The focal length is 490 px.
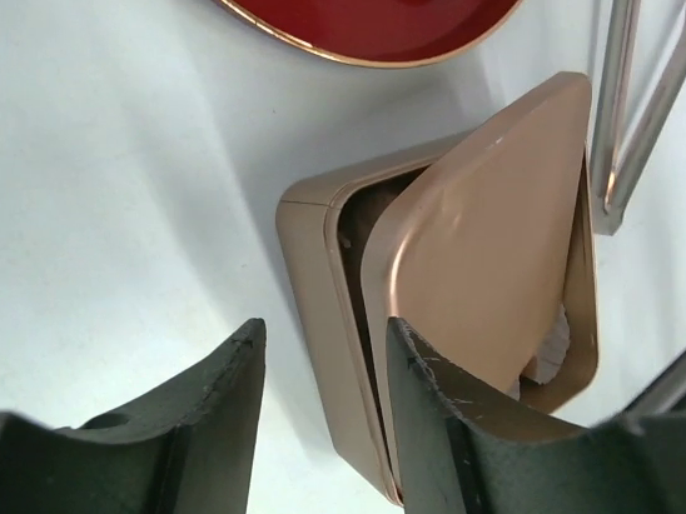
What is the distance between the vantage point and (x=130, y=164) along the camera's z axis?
221 millimetres

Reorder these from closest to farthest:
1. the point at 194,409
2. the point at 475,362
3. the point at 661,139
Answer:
the point at 194,409
the point at 475,362
the point at 661,139

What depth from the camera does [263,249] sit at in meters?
0.260

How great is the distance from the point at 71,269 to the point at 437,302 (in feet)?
0.526

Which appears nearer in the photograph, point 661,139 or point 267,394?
point 267,394

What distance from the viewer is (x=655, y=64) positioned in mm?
424

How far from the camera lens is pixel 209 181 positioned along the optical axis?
0.789ft

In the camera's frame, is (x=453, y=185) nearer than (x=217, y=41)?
Yes

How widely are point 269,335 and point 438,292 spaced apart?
11.0 centimetres

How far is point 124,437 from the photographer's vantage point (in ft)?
0.202

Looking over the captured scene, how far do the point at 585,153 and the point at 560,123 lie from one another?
0.175 ft

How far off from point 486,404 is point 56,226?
7.81 inches

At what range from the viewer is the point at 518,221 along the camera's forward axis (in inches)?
9.48

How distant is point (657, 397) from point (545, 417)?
540 millimetres

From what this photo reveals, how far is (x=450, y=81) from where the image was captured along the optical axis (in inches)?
12.24

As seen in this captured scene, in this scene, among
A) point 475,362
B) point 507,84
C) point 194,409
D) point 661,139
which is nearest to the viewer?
point 194,409

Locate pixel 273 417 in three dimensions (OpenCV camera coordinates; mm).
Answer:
(-40, 92, 277)

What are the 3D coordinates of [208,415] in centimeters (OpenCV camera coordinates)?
(-2.2, 2.6, 7.8)

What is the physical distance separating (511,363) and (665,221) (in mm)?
290

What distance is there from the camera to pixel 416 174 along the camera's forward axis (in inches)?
9.50

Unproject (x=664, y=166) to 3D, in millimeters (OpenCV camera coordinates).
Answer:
(296, -83, 457)

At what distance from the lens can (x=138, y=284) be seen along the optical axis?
0.229 m

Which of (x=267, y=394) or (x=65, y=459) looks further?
(x=267, y=394)
